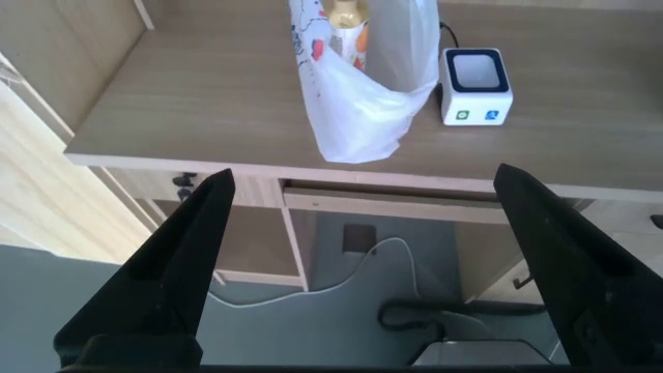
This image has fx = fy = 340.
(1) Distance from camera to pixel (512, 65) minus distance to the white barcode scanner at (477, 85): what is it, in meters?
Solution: 0.115 m
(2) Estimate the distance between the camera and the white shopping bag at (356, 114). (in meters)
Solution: 0.376 m
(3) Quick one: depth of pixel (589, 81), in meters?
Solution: 0.575 m
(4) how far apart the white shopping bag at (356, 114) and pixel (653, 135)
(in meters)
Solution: 0.472 m
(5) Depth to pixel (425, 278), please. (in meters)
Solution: 1.081 m
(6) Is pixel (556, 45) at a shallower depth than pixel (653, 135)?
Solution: no
